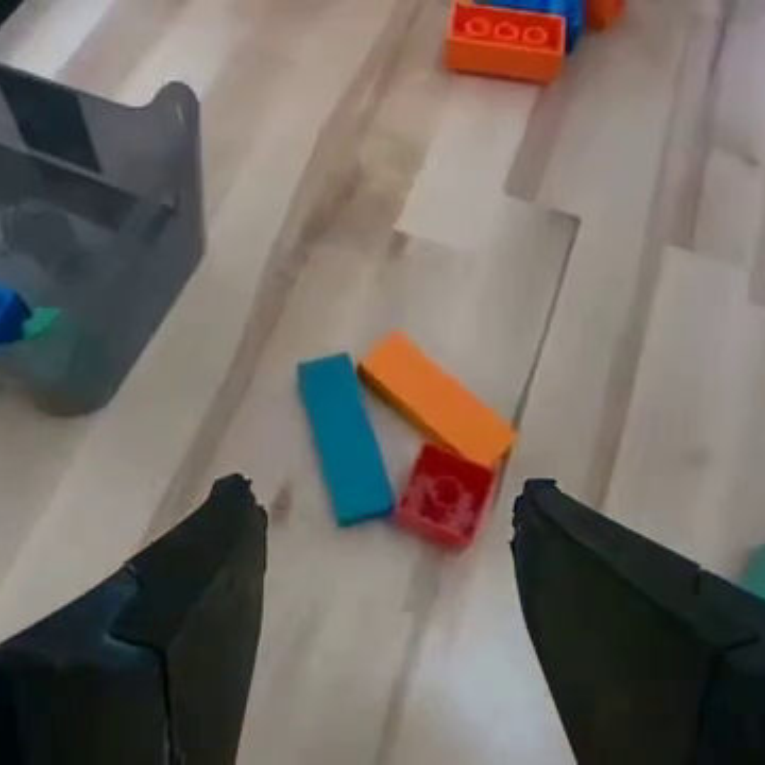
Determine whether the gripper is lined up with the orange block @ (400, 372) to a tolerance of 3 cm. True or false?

False

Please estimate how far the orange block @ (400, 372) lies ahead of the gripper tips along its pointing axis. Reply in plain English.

The orange block @ (400, 372) is 19.0 cm ahead.

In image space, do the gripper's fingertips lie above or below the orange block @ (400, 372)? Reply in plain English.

The gripper's fingertips appear below the orange block @ (400, 372) in the picture.

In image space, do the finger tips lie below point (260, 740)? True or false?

False.

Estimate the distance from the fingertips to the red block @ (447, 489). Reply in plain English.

17.3 cm in a straight line.

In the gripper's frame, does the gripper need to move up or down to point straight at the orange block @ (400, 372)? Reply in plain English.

It's down.

